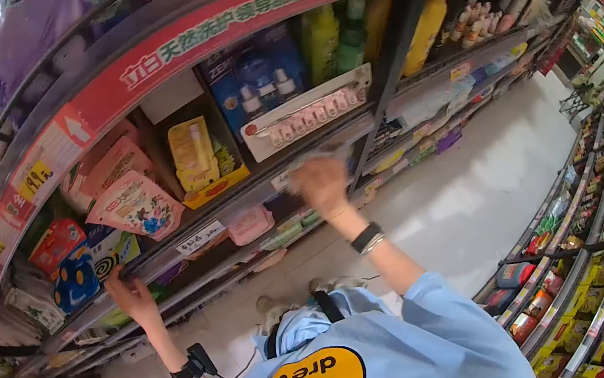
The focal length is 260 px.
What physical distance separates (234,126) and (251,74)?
94 millimetres

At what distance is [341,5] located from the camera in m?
0.293

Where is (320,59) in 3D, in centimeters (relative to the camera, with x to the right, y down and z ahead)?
(2.5, -20.0, 36.4)

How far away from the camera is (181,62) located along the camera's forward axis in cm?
14.2

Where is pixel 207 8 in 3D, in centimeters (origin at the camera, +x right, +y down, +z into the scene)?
(-6.0, -10.7, 12.0)

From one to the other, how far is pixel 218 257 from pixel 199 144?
0.435 metres

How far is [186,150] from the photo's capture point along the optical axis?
0.395m

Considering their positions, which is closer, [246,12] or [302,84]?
[246,12]

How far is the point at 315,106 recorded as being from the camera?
1.317 feet

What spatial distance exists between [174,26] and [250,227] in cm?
55.2

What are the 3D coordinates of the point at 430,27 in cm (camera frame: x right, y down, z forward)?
(21.6, -28.0, 33.9)

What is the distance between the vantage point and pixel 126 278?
0.363 m

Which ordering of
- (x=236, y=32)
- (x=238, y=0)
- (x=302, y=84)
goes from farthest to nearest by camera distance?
(x=302, y=84) > (x=236, y=32) > (x=238, y=0)

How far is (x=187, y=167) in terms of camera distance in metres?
0.400

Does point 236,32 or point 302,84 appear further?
point 302,84

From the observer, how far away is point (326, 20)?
0.293 m

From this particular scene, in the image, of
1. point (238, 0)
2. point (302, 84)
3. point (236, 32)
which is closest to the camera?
point (238, 0)

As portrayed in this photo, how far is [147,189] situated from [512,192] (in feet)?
6.604

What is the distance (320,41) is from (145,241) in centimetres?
42.8

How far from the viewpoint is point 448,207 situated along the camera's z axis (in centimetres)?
144.5

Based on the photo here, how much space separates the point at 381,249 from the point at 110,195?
43.3cm

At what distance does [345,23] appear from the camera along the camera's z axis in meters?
0.316
